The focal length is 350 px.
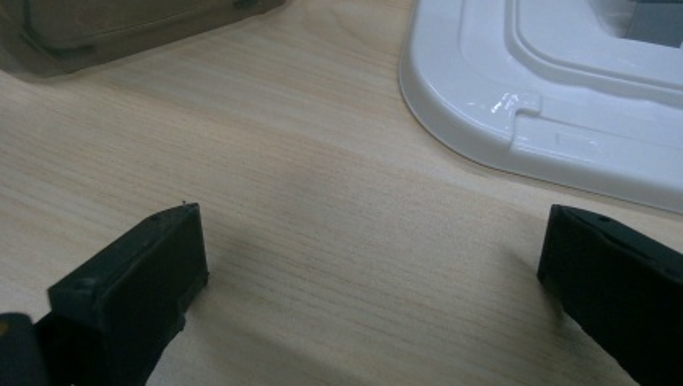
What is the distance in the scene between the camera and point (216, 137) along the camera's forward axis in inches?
4.66

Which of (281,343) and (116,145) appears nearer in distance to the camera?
(281,343)

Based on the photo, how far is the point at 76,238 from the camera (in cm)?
10.2

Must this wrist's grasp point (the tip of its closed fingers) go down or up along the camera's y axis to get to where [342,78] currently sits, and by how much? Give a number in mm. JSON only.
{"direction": "up", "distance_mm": 49}

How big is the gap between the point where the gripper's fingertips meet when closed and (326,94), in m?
0.047

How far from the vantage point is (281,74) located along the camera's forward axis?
0.431ft

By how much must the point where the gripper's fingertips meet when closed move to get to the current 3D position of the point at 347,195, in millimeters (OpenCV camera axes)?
(-7, -6, -4)

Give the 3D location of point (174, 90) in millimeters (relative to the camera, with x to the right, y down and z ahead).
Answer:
(-61, -37, 128)

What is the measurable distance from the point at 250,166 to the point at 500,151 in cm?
7.8

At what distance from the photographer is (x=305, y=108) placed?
0.406 feet

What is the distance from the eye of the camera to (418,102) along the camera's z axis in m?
0.117

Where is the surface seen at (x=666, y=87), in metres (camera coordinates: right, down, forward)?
(0.107, -0.035, 0.114)

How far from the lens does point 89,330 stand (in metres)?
0.051

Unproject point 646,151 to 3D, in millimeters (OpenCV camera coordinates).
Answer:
(91, -12, 103)

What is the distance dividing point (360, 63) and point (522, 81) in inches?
2.29

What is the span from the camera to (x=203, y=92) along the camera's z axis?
128 millimetres

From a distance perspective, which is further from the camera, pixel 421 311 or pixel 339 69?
pixel 339 69

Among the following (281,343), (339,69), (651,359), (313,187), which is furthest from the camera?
(339,69)

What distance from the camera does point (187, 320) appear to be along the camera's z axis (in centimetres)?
9.1

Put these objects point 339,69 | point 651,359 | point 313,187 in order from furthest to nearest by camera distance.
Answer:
point 339,69 > point 313,187 > point 651,359

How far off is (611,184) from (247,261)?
0.109m

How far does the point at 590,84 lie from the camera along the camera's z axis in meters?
0.118

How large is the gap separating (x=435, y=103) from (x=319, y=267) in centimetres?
6.2

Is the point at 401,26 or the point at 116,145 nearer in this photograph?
the point at 116,145

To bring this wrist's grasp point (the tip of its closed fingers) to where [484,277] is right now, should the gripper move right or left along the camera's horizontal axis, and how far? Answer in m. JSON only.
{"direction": "right", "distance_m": 0.031}

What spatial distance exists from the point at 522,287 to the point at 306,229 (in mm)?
62

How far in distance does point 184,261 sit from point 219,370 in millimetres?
33
